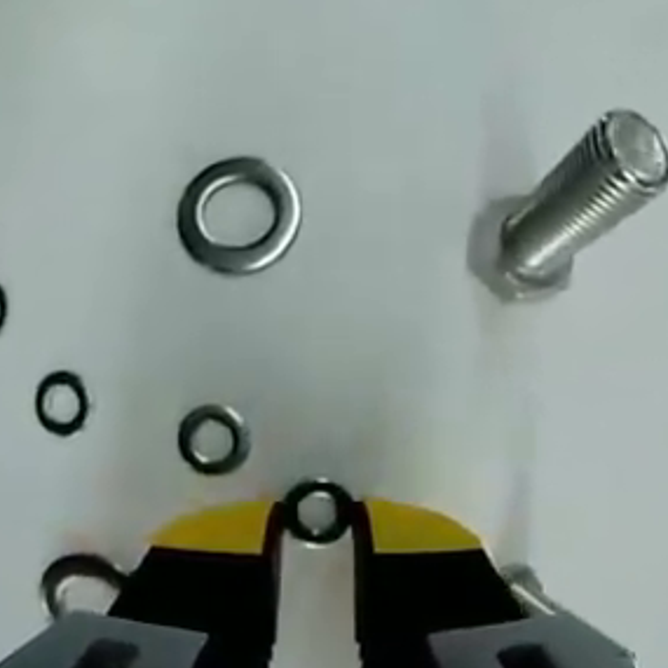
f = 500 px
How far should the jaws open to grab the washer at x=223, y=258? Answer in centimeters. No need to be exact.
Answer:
Around 3 cm
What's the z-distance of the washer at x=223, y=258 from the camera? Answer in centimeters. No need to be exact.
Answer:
Around 14 cm
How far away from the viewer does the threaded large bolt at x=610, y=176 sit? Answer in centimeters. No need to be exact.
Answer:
Around 8 cm
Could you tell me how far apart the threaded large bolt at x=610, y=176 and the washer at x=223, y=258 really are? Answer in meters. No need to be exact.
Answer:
Around 0.10 m
